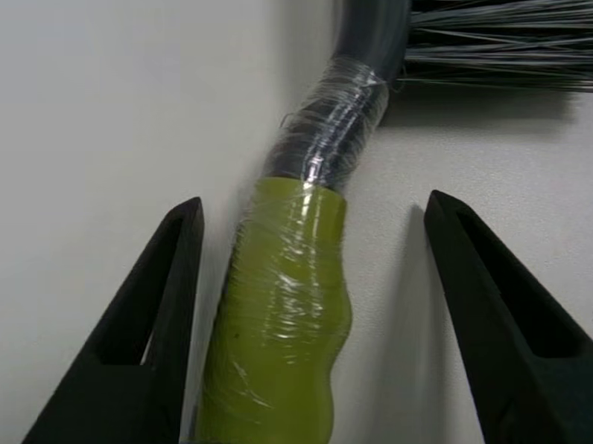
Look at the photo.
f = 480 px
Q: How far does pixel (13, 226) lie from the point of view of this shot? Round it.
A: About 13 cm.
Q: distance from camera to pixel (557, 176)? Round it.
A: About 13 cm.
Q: Compute the norm of the vector from pixel (137, 157) to pixel (310, 256). Round it.
A: About 6 cm.
Q: Depth reading at pixel (137, 157)? Round it.
A: About 13 cm.
